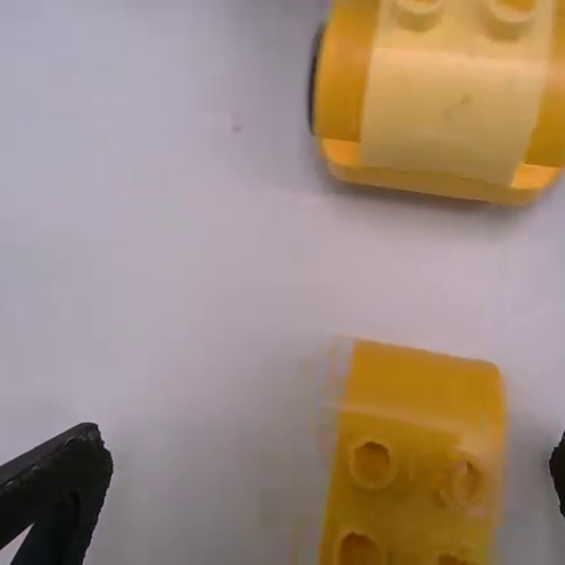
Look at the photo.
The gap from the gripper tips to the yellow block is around 19 mm.
